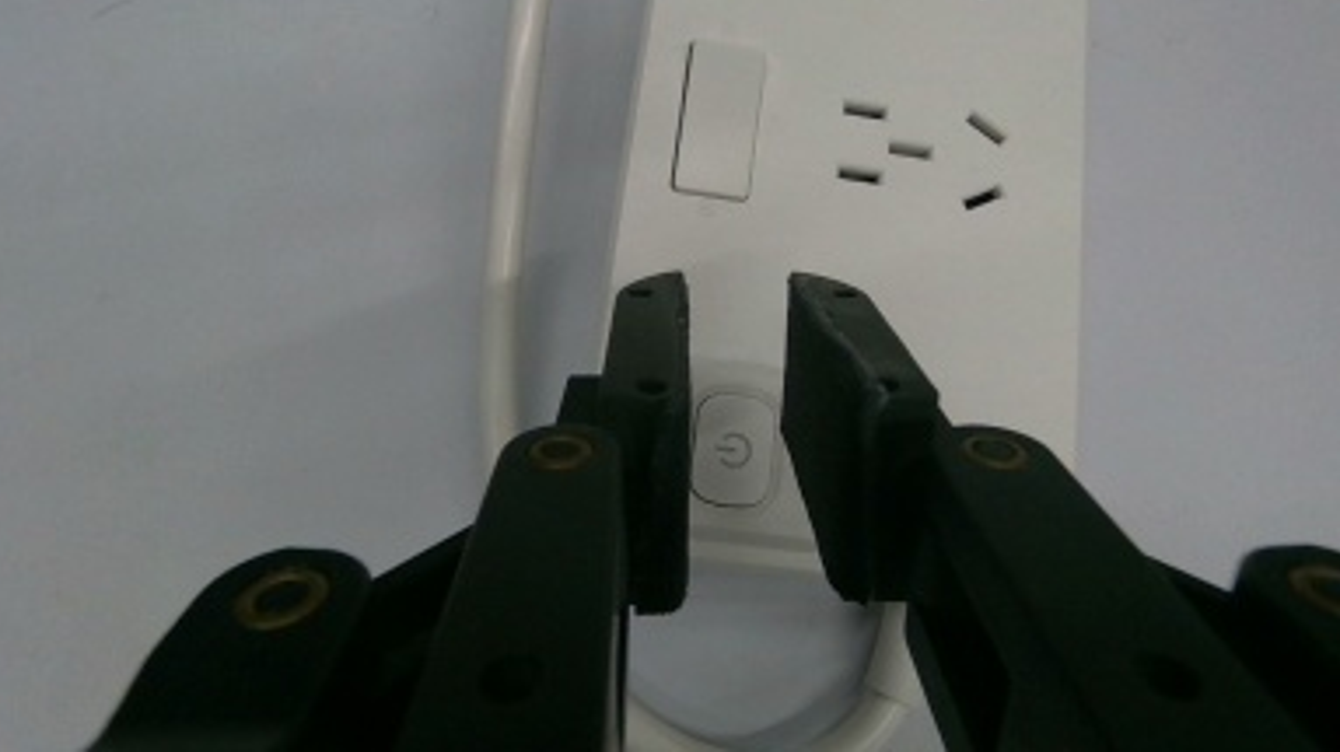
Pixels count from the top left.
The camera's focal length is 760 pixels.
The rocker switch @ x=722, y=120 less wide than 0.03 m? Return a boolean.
true
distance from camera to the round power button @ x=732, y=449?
0.123 m
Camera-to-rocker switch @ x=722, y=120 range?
0.136 m
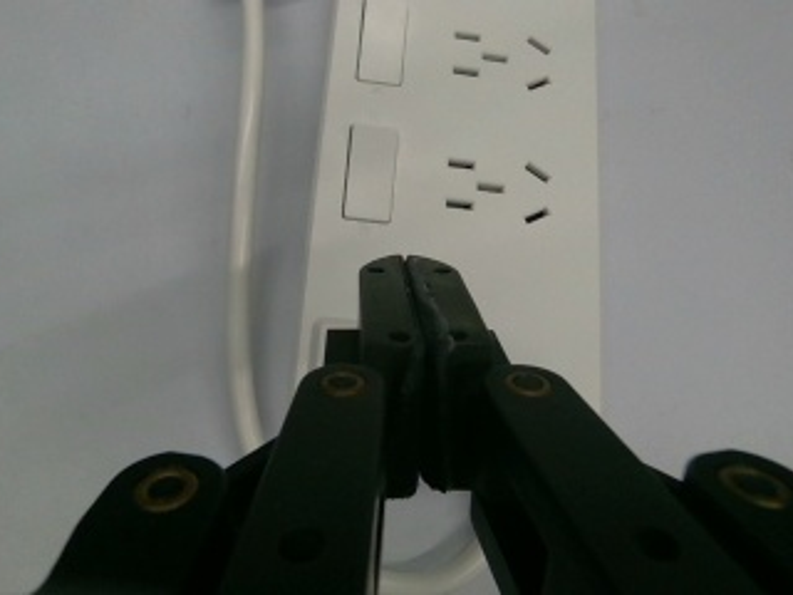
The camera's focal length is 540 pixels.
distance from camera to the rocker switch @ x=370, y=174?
0.154 m
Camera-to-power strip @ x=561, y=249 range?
0.155 m
